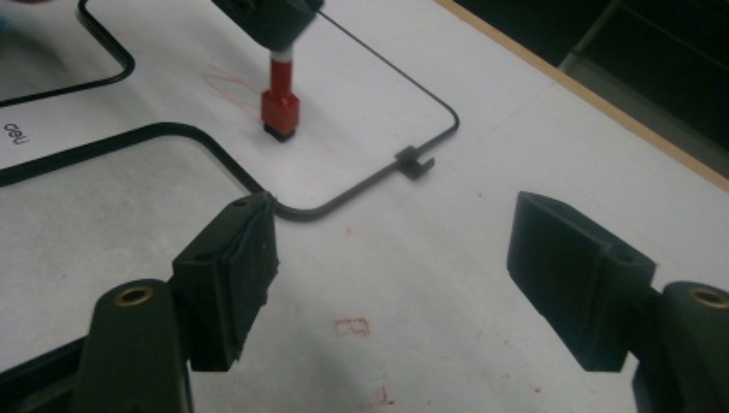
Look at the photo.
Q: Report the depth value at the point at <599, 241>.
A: Estimated at 7.2 centimeters.
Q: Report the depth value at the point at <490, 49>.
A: Estimated at 37.4 centimeters.
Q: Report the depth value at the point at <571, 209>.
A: Estimated at 8.7 centimeters.
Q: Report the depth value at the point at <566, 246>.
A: Estimated at 7.9 centimeters.
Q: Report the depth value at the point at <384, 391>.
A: Estimated at 13.4 centimeters.
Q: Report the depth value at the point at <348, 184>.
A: Estimated at 18.8 centimeters.
